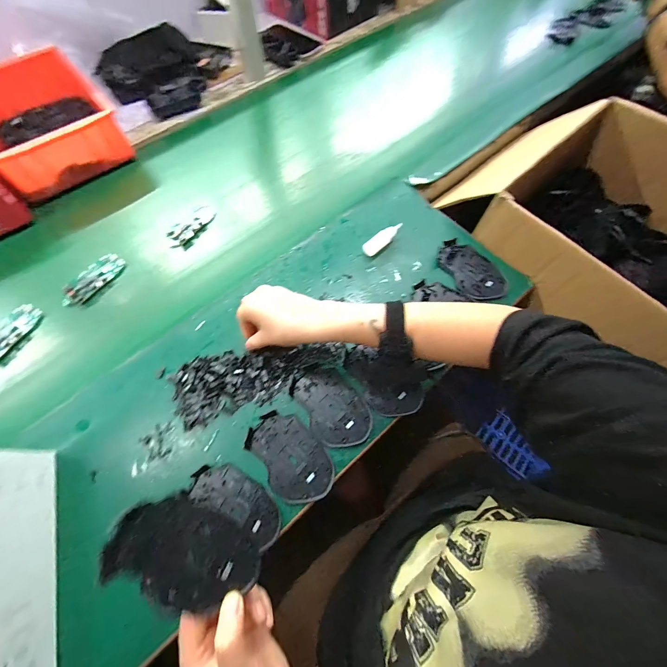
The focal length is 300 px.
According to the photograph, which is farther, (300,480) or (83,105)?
(83,105)

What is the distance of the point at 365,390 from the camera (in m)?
0.399

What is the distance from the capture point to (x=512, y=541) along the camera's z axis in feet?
0.771

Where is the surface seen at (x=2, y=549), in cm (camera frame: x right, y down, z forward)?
(-30.4, 19.8, 27.5)

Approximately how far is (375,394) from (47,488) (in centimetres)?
39.8

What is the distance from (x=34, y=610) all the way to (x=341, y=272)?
508mm

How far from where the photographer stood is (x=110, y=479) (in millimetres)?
355

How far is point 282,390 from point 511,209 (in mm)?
414

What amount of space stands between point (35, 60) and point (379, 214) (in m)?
0.747

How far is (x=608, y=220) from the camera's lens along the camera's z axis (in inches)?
21.16

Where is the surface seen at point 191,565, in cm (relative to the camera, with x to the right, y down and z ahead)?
(-11.5, 18.8, 24.3)

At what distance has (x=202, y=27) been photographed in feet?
2.435

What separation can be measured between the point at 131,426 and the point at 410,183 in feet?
1.898

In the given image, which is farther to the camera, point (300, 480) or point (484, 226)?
point (484, 226)

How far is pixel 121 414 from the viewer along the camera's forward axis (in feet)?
1.267

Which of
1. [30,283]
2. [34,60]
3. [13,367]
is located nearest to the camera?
[13,367]

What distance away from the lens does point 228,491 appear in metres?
0.349

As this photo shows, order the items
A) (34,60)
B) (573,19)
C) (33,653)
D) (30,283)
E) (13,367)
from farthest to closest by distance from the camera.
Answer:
(573,19)
(34,60)
(30,283)
(13,367)
(33,653)

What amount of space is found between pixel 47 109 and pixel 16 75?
59 millimetres

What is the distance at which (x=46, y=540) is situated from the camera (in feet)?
1.054

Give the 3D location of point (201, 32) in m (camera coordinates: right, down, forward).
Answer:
(-0.329, -0.751, 0.748)

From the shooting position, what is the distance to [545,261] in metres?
0.442

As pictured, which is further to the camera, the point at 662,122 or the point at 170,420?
the point at 662,122
